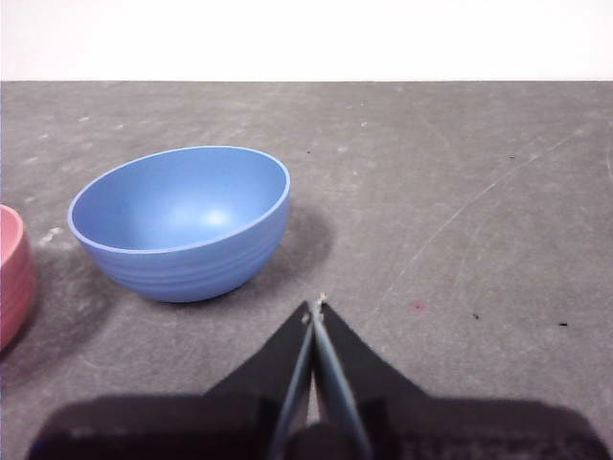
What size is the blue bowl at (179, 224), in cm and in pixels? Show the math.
Actual span: about 13.5 cm
Edges: (68, 223), (285, 223)
Span in pixels = 285 - 68 = 217 px
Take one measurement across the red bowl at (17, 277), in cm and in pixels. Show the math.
Actual span: about 7.3 cm
Edges: (17, 214), (17, 331)
Span in pixels = 331 - 214 = 117 px
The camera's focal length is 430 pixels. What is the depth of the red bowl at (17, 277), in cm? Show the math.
Distance = focal length * actual span / span in pixels = 430 * 7.3 / 117 = 26.8 cm
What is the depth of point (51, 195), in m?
0.457
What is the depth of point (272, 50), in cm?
74.5
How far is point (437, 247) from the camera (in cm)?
34.7
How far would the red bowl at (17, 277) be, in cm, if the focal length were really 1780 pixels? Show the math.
Distance = focal length * actual span / span in pixels = 1780 * 7.3 / 117 = 111.1 cm
